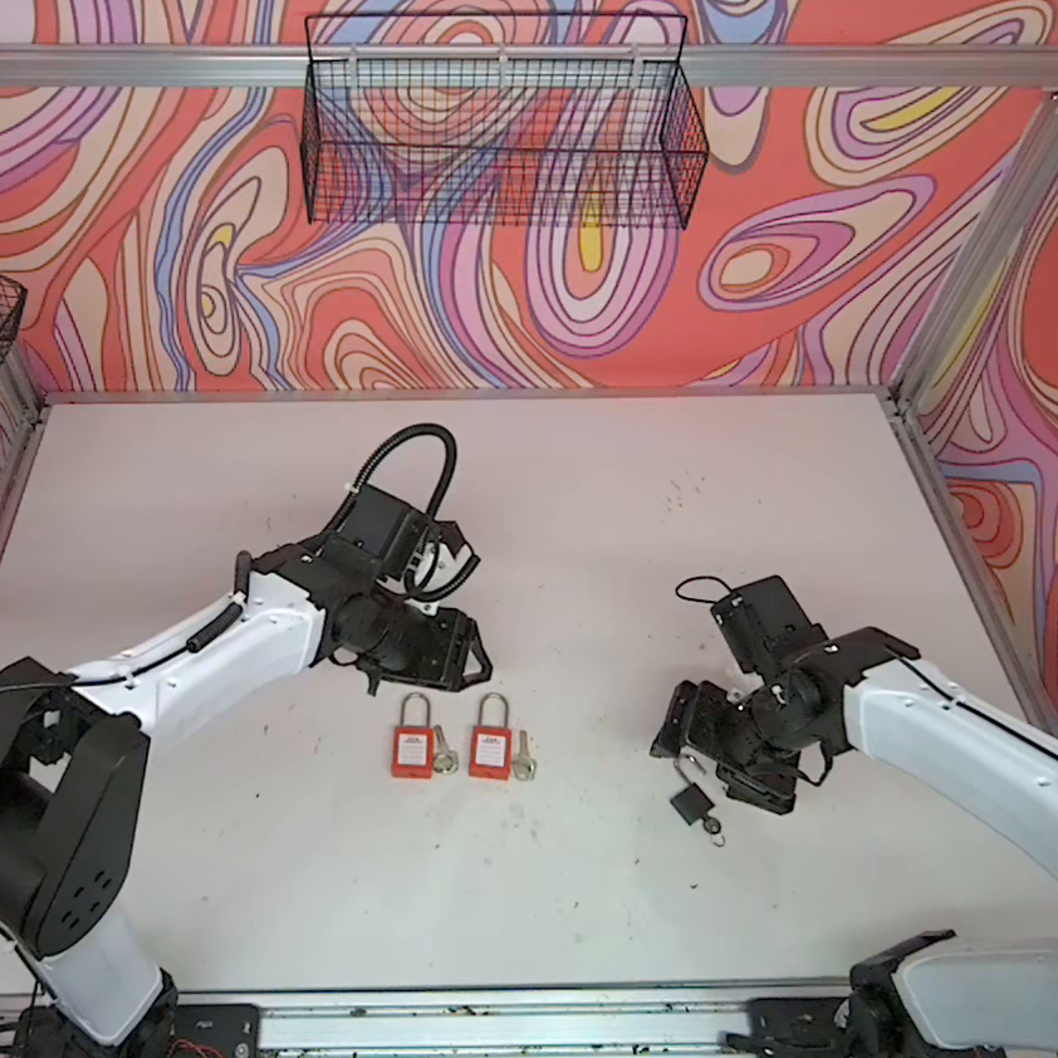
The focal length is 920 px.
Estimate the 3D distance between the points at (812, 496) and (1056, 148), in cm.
45.2
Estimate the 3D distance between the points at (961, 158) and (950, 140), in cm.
2.9
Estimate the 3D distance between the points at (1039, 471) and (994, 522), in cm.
10.3
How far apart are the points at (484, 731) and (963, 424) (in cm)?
74.9
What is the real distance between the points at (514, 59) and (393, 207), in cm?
23.9
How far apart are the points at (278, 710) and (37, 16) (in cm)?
73.0
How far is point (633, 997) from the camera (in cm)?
77.5
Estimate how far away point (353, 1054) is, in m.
0.756
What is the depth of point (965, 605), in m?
1.042
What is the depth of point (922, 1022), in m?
0.628
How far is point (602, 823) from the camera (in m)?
0.866
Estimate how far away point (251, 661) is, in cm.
57.9
